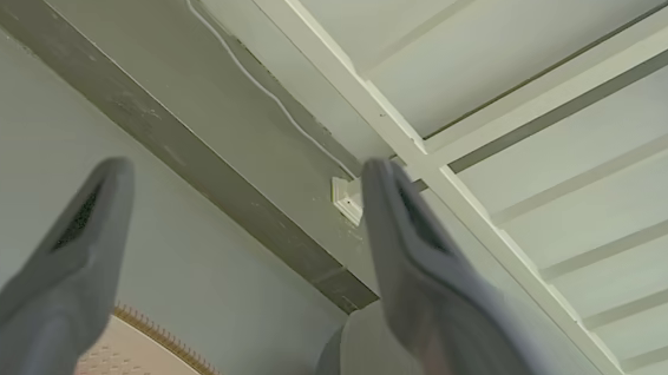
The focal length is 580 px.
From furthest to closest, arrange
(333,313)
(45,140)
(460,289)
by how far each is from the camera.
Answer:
1. (333,313)
2. (45,140)
3. (460,289)

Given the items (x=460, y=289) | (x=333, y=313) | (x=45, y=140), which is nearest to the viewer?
(x=460, y=289)

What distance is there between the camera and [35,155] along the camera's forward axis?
0.601 meters

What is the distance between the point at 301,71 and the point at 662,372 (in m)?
0.993

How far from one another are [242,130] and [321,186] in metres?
0.196

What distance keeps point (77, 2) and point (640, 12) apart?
2.973 ft

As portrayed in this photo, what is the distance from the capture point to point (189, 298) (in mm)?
708

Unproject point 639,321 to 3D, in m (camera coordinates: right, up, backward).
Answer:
(0.597, -0.263, -1.270)

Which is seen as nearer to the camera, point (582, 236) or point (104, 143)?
point (104, 143)

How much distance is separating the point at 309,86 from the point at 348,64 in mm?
262

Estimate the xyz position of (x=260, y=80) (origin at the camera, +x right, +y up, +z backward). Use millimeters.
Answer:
(-130, 190, -1004)

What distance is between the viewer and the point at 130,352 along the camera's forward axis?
0.478 m

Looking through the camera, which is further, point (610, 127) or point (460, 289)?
point (610, 127)

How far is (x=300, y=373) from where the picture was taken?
829 mm

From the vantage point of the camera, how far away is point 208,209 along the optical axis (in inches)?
32.31

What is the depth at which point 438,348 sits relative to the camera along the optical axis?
7.7 centimetres

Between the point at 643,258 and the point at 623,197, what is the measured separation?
0.143m

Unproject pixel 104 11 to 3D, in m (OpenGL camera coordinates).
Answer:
(-0.301, 0.234, -0.707)

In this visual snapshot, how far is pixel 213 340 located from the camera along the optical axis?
0.712m

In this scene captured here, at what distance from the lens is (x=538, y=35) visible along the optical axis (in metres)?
1.055

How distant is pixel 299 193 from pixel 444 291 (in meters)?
0.844

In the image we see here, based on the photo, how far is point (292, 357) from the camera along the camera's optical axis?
2.721 ft
